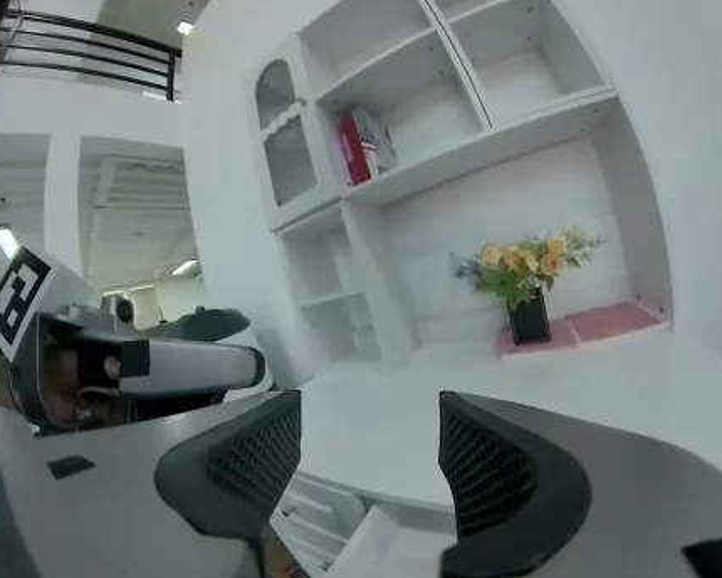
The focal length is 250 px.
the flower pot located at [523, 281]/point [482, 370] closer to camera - the flower pot located at [523, 281]
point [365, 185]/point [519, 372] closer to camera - point [519, 372]
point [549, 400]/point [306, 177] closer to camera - point [549, 400]
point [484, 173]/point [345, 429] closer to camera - point [345, 429]
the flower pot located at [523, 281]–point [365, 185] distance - 44 cm
